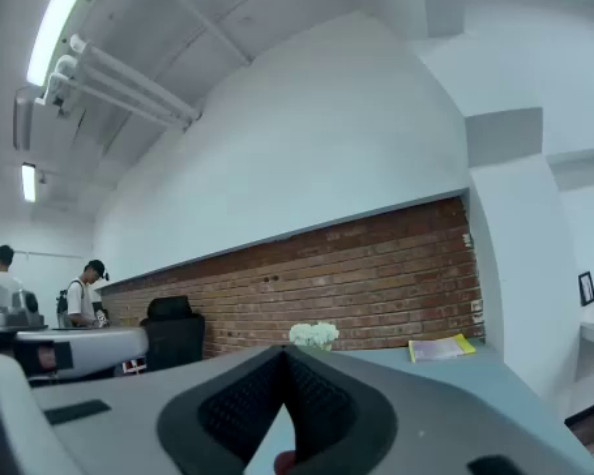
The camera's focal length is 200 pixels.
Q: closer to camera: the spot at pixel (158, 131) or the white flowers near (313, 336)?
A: white flowers near (313, 336)
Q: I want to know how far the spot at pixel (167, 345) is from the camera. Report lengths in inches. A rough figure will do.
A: 46
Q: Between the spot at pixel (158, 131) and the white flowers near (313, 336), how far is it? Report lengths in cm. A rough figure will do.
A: 288
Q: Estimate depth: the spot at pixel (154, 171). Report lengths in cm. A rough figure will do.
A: 194
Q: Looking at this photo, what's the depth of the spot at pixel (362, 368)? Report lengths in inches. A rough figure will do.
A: 3
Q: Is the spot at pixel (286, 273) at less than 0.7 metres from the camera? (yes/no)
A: no
